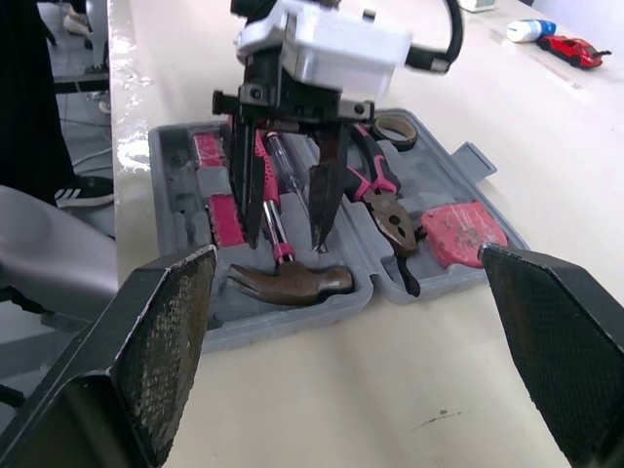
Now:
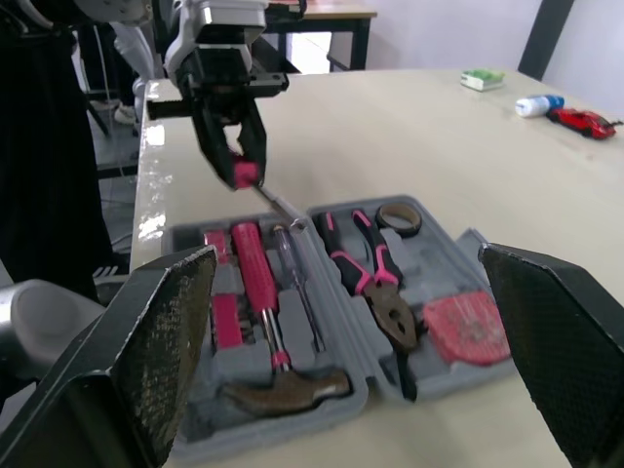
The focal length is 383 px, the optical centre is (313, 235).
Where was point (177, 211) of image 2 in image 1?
[160, 115]
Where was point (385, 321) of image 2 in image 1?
[386, 225]
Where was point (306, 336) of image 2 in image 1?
[308, 237]
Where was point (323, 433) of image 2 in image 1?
[328, 326]
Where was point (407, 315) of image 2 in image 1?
[406, 221]
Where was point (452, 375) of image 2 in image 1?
[451, 275]
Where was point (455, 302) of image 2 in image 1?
[453, 210]
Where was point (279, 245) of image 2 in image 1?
[274, 151]
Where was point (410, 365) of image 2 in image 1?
[409, 267]
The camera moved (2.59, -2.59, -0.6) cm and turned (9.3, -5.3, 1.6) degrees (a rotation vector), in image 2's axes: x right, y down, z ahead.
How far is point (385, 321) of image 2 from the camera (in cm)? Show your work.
Match in image 1: (386, 225)
Lens distortion: small
Without the rotation = (386, 225) rotated by (-9.3, 5.3, -1.6) degrees = (425, 285)
Shift in x = 425 − 385 = 40 px
Pixels from centre = 425 − 313 = 112 px
Depth = (focal length × move right − pixels from centre × move ahead) ÷ shift = (383 × 2.59 − 112 × (-0.6)) ÷ 40 = (991.97 − (-67.2)) ÷ 40 = 1059.17 ÷ 40 = 26.5 cm
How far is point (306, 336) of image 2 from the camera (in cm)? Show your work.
Match in image 1: (308, 237)
Lens distortion: small
Without the rotation = (308, 237) rotated by (-9.3, 5.3, -1.6) degrees = (345, 300)
Shift in x = 345 − 306 = 39 px
Pixels from centre = 345 − 313 = 32 px
Depth = (focal length × move right − pixels from centre × move ahead) ÷ shift = (383 × 2.59 − 32 × (-0.6)) ÷ 39 = (991.97 − (-19.2)) ÷ 39 = 1011.17 ÷ 39 = 25.9 cm
